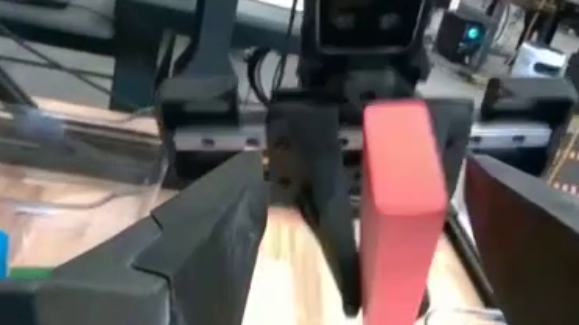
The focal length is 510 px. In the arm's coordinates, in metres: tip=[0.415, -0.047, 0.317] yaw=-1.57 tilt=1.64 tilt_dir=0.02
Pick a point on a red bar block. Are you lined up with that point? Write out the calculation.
Red bar block: at (403, 195)
Going straight down, the gripper lands at: (369, 175)
Error right in the picture ≈ 0.008 m
Error up in the picture ≈ -0.002 m
Picture right, in the arm's axes = (cos(yaw), sin(yaw)) = (cos(-1.57), sin(-1.57)) = (0.001, -1.000)
Picture up, in the arm's axes = (-sin(yaw), cos(yaw)) = (1.000, 0.001)
Move = error right × picture right + error up × picture up = 0.008 × (0.001, -1.000) + (-0.002) × (1.000, 0.001) = (-0.002, -0.008) m
New position = tip + move = (0.415, -0.047) + (-0.002, -0.008) = (0.413, -0.055) m
Length of the move = √((-0.002)² + (-0.008)²) = 0.008 m
Lined up (within 0.02 m)? 0.008 < 0.02, so yes
